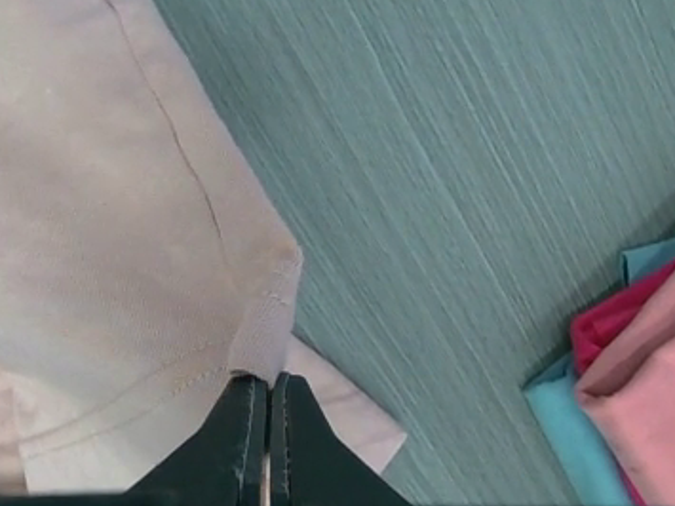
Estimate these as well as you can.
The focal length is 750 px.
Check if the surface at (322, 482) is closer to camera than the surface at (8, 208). yep
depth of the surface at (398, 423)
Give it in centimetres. 36.8
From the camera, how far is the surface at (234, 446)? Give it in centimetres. 9.7
